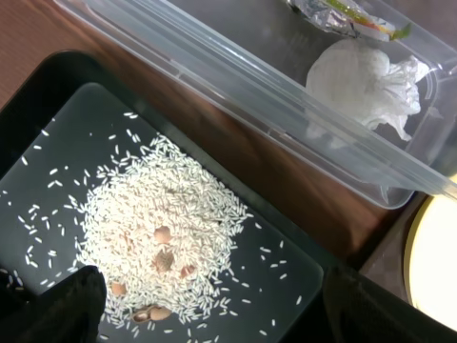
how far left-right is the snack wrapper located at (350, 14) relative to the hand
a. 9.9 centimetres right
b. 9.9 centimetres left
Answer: a.
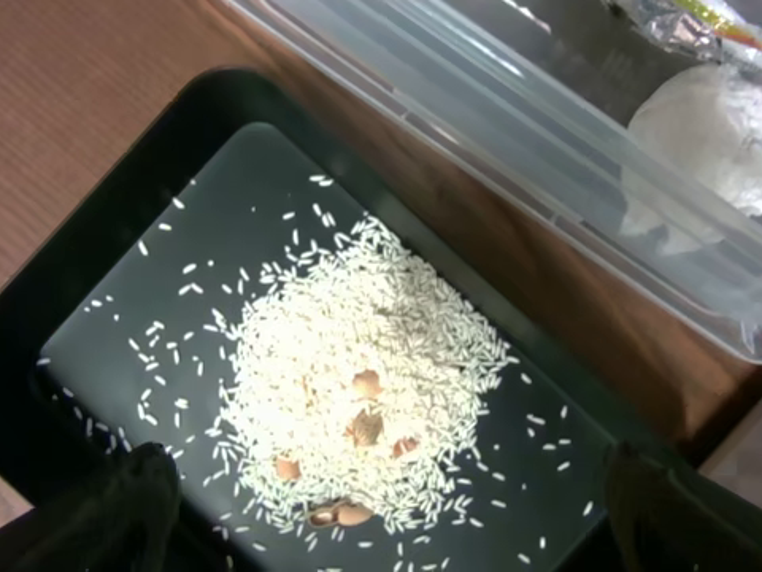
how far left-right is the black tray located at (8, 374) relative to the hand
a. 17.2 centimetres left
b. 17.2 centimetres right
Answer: a.
